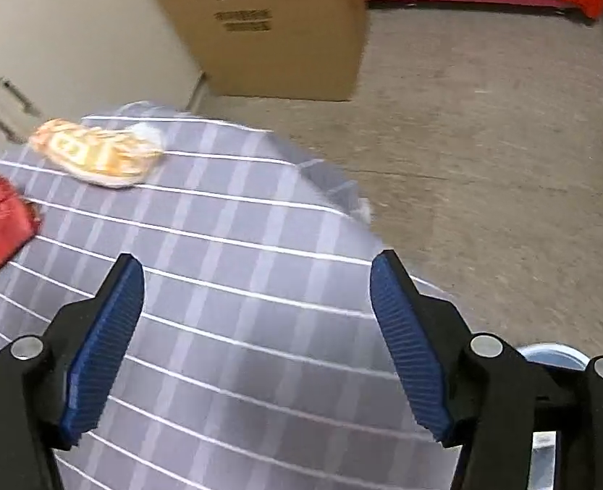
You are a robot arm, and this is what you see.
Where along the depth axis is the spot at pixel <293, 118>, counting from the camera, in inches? 48.0 in.
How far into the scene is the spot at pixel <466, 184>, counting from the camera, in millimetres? 1026 mm.
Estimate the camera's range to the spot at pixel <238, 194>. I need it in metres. 0.322 m.
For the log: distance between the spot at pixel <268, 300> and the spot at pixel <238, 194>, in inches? 3.3 in.
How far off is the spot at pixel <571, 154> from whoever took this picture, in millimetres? 971 mm.
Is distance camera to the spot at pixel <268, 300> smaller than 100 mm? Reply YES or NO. NO.
